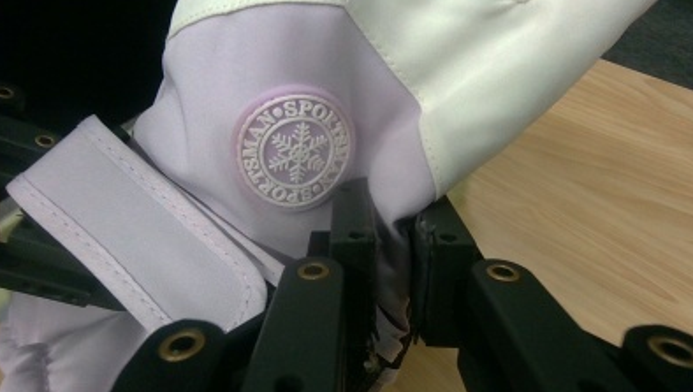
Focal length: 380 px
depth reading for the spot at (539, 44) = 77 millimeters
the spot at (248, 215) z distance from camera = 96 millimeters
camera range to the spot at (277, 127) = 88 millimeters
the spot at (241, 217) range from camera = 96 millimeters
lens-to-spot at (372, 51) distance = 85 millimeters
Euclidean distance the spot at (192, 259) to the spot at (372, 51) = 64 millimeters
